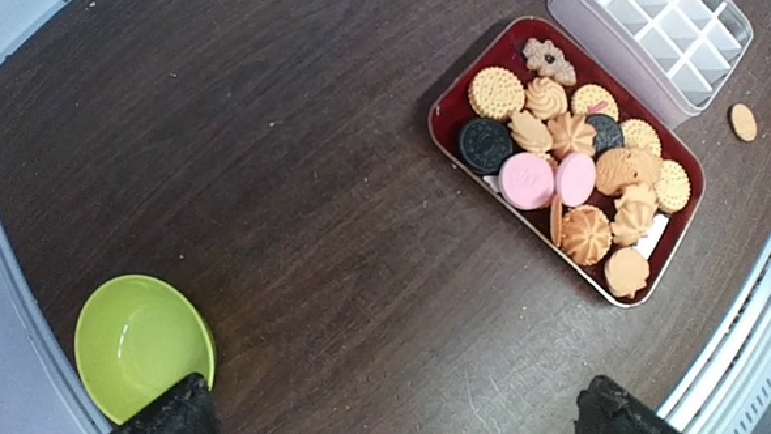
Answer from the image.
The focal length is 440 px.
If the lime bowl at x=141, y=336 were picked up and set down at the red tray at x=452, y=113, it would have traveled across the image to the right.
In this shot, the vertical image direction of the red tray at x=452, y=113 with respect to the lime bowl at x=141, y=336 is up.
